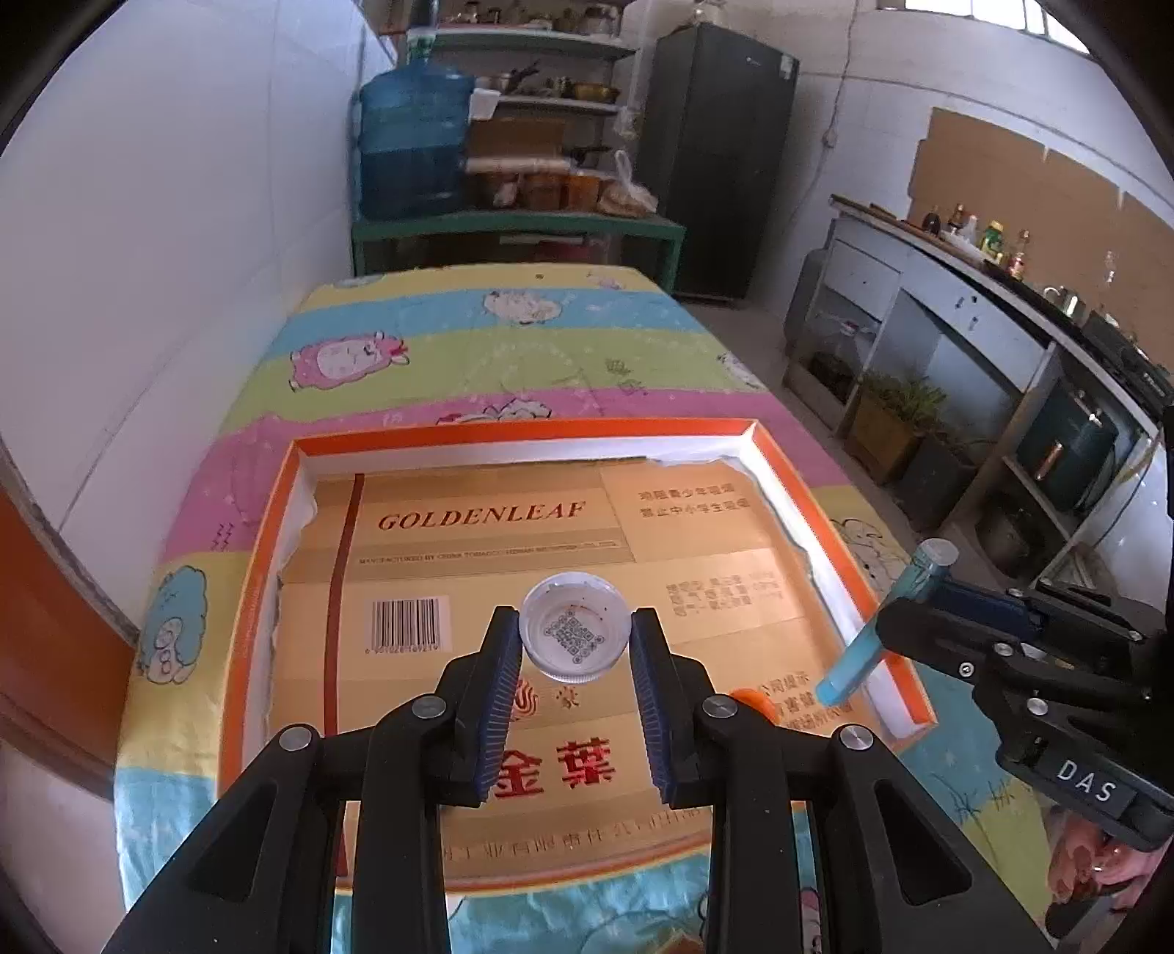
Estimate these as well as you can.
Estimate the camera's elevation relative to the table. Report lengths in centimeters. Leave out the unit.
18.4

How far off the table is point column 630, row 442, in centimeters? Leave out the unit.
1.6

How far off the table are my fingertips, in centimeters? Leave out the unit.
6.8

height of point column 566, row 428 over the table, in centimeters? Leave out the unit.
2.7

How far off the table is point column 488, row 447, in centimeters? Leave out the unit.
1.7

